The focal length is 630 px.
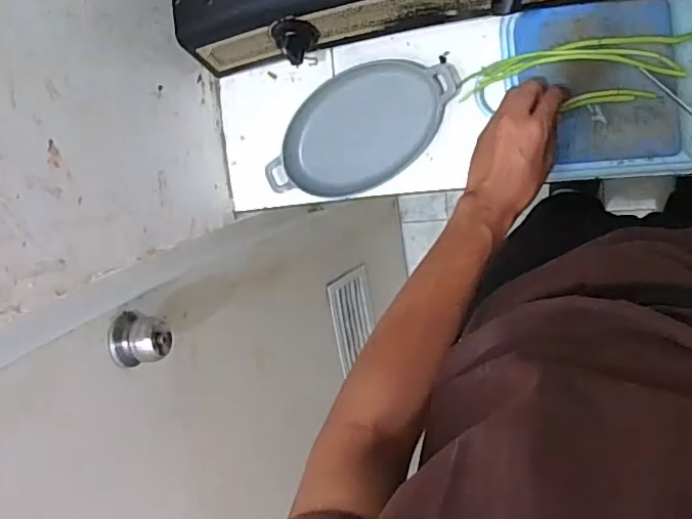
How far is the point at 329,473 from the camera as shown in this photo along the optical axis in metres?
0.39

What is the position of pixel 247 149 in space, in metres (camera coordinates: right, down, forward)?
(-0.137, -0.141, 0.826)

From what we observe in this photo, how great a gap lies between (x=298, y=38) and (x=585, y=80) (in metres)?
0.31

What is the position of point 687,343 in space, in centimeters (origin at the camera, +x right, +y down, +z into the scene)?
(20.1, 5.1, 33.3)

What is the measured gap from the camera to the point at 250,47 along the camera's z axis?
2.321ft

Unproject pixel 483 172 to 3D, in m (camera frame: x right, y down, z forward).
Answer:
(0.125, -0.080, 0.567)

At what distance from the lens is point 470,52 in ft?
2.21

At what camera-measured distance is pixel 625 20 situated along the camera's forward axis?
0.57m

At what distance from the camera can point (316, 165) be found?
0.77 meters

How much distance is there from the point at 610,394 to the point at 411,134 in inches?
17.93

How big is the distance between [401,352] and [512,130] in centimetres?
23.2

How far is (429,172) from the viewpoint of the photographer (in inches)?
36.30

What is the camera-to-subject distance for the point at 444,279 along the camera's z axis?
0.51 meters

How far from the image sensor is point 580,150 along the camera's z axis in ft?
2.04

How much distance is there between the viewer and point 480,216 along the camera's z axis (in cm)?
54.4
